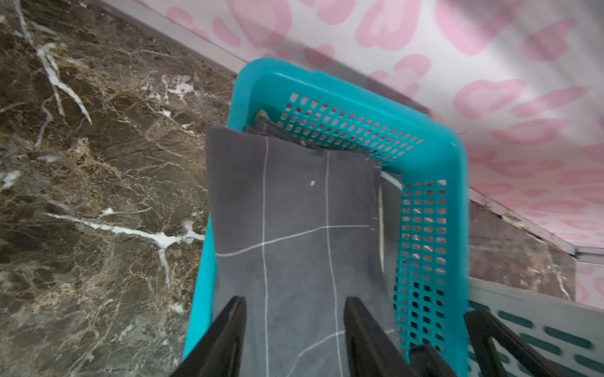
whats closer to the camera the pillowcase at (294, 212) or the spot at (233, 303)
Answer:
the spot at (233, 303)
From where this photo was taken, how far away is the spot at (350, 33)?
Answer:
about 20.5 cm
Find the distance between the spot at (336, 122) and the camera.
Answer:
about 22.2 cm
